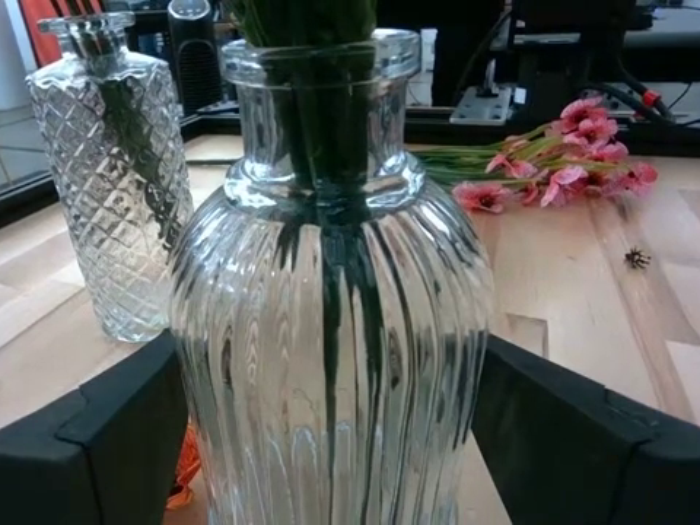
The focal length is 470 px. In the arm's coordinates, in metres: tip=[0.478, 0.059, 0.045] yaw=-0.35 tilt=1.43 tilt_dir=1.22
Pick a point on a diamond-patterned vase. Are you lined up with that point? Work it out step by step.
Diamond-patterned vase: at (102, 95)
Where the gripper would land if lowered straight down: (327, 516)
Error right in the image: about -0.073 m
Error up in the image: about 0.089 m
Image right, in the arm's axes = (cos(yaw), sin(yaw)) = (cos(-0.35), sin(-0.35)) = (0.939, -0.343)
Image up, in the arm's axes = (-sin(yaw), cos(yaw)) = (0.343, 0.939)
Move = error right * image right + error up * image up = -0.073 * (0.939, -0.343) + 0.089 * (0.343, 0.939) = (-0.038, 0.109) m
New position = tip + move = (0.478, 0.059) + (-0.038, 0.109) = (0.440, 0.168) m
Distance to move = sqrt((-0.038)^2 + 0.109^2) = 0.115 m
Lined up (within 0.02 m)? 0.115 >= 0.02, so no
